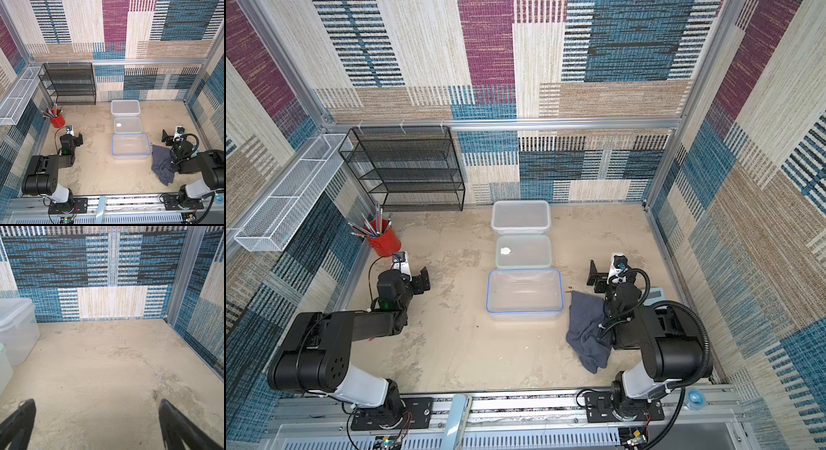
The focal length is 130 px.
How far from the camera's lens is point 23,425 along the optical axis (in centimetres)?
7.6

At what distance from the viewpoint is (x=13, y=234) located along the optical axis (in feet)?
1.153

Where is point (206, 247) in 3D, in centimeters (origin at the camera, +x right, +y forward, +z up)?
(25.6, 37.8, 23.3)

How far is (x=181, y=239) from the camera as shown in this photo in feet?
1.381

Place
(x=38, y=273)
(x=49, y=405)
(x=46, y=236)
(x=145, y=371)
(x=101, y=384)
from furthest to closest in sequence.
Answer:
(x=38, y=273), (x=46, y=236), (x=145, y=371), (x=101, y=384), (x=49, y=405)

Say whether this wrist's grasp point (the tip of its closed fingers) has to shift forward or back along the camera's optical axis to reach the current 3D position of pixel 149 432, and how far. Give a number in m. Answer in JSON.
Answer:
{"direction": "forward", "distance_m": 0.108}

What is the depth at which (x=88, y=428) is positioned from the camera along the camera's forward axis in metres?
0.194

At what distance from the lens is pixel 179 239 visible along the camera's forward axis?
1.376 ft

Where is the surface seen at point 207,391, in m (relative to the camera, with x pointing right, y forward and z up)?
(0.183, 0.268, -0.097)

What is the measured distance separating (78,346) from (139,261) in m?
0.334

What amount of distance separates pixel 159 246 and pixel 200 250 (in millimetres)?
112

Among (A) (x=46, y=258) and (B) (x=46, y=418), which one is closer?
(B) (x=46, y=418)

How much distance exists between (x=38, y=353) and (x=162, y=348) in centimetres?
34.2

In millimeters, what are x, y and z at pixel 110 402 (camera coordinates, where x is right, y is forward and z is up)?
(-3, 231, -109)

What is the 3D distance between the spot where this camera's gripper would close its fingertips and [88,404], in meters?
0.146

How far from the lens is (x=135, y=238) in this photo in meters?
0.403

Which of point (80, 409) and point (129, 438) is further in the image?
point (80, 409)

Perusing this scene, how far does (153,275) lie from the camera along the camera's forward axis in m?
0.465

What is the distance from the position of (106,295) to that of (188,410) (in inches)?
15.49

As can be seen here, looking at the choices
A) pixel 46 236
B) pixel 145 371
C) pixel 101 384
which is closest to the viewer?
pixel 101 384

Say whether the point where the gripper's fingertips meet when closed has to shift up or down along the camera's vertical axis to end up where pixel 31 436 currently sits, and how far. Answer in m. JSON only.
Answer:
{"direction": "down", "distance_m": 0.088}

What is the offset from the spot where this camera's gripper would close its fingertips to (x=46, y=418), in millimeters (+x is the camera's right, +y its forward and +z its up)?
(-99, 104, -74)

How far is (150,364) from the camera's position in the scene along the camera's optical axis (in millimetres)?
315

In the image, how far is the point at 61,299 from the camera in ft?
1.529

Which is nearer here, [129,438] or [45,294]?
[129,438]

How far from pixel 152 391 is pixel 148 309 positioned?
34.4 cm

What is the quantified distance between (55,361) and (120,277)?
1.118 feet
